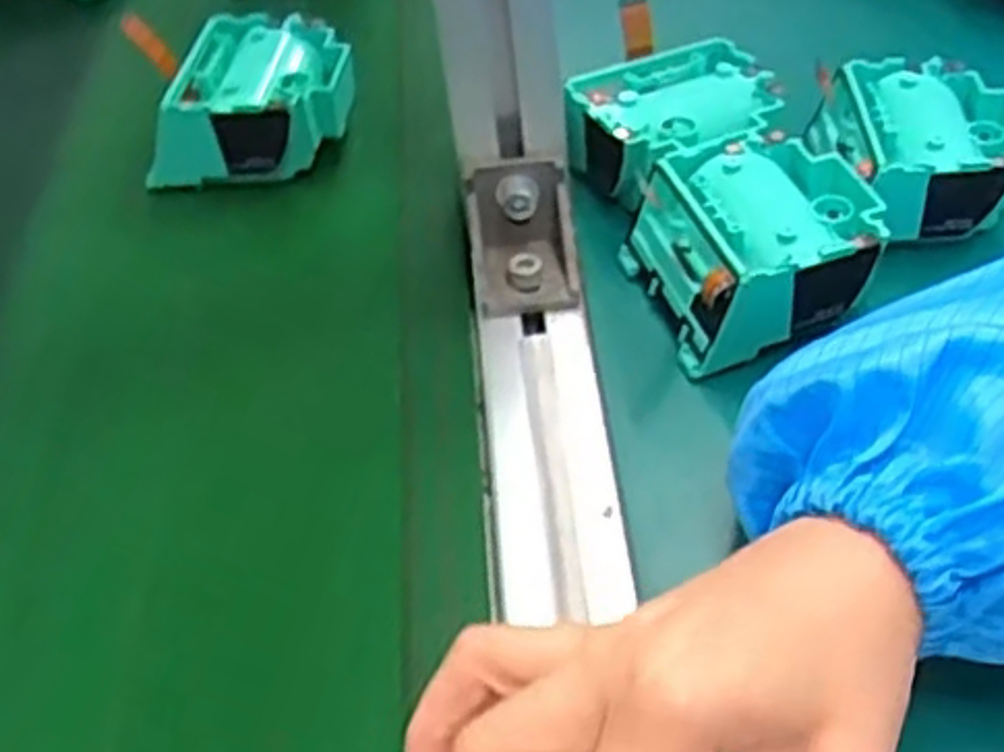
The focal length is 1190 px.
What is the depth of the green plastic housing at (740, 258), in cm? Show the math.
Opposite edges: (632, 278), (865, 183)
Actual size ~ 8.9 cm
Size in the image = sqrt((865 - 632)**2 + (278 - 183)**2) = 252 px
Distance from the camera = focal length * actual size / size in the image = 1190 * 8.9 / 252 = 42.0 cm
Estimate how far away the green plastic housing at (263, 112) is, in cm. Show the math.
Opposite edges: (160, 101), (353, 101)
Actual size ~ 8.1 cm
Size in the image = 353 - 160 = 193 px
Distance from the camera = focal length * actual size / size in the image = 1190 * 8.1 / 193 = 49.9 cm
